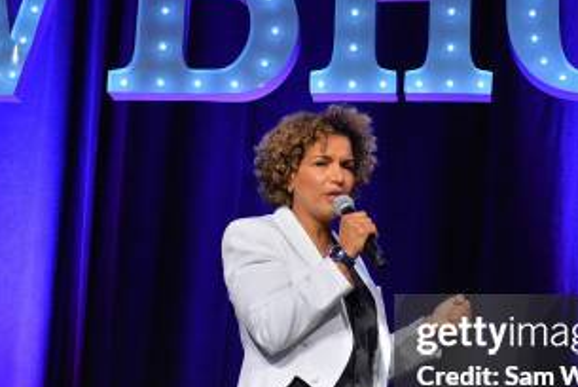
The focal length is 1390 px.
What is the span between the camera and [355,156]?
116 inches

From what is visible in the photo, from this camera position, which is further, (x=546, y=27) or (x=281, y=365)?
(x=546, y=27)

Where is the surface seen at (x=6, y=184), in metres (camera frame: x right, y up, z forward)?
(-1.09, 0.03, 5.37)

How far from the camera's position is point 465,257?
204 inches

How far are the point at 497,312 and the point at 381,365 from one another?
2.37 metres

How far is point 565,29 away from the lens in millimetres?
5373

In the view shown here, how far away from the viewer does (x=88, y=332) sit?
5202mm

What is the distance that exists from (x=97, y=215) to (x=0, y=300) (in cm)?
50

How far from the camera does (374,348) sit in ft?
9.05

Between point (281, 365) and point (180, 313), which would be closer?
point (281, 365)

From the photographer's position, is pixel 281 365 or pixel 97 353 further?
pixel 97 353

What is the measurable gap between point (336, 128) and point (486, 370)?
7.85 ft

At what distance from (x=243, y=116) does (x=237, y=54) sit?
29 cm

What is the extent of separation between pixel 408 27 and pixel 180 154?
103cm

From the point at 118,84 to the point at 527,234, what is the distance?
161 cm

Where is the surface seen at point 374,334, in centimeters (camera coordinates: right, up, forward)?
(17, -28, 274)

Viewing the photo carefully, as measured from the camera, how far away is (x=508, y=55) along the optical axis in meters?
5.38

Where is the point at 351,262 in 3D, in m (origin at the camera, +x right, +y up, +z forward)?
(0.12, -0.13, 2.64)

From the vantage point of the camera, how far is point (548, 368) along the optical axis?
5.03 metres

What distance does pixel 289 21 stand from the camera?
5014mm

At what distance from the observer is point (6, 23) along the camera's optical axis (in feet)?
16.8
